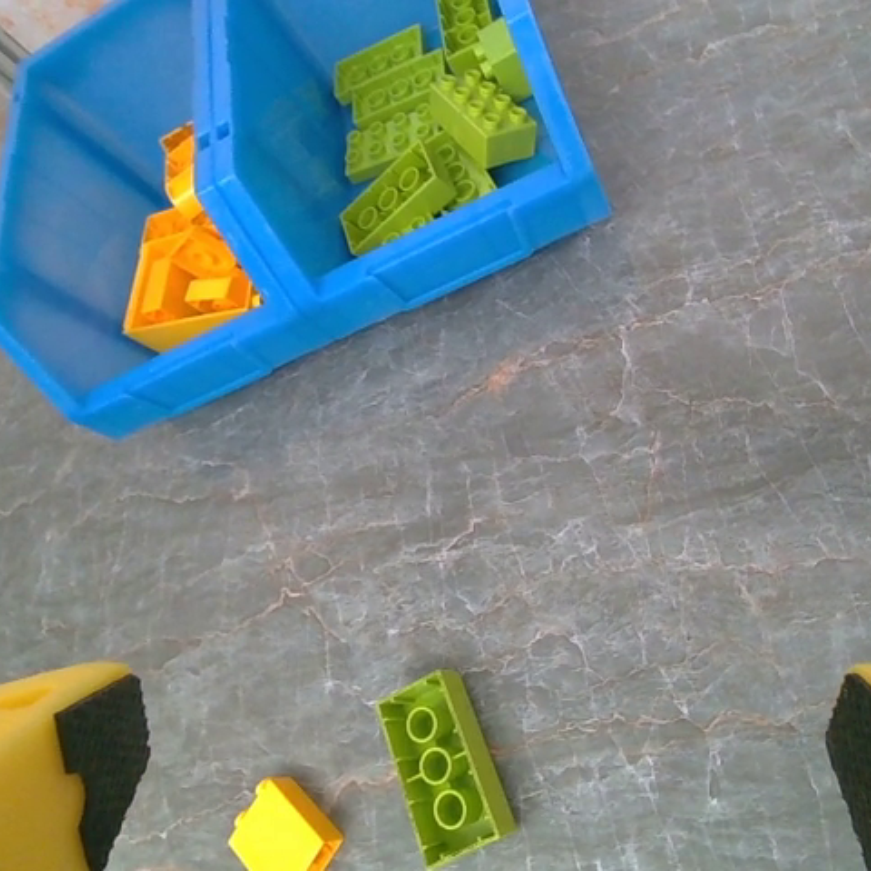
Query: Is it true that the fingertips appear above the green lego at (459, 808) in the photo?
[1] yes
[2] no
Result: 1
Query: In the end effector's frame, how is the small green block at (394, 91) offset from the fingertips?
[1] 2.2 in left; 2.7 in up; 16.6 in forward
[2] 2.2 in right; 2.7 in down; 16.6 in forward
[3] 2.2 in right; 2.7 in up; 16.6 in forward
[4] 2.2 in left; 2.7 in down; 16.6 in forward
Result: 1
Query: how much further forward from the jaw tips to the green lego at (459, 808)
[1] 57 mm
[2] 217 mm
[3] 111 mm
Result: 3
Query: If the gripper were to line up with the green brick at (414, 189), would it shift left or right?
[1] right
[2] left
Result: 2
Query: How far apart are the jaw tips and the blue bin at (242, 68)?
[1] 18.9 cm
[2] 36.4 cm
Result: 2
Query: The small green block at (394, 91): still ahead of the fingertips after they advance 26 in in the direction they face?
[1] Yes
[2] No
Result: 2
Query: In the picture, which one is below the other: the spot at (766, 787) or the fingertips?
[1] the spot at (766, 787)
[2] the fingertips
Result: 1
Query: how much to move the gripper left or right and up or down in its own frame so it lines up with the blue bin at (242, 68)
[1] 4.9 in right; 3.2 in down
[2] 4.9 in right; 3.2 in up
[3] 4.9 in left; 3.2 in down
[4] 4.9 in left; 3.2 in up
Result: 4
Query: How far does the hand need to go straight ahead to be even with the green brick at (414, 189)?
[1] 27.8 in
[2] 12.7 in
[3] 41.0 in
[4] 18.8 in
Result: 2
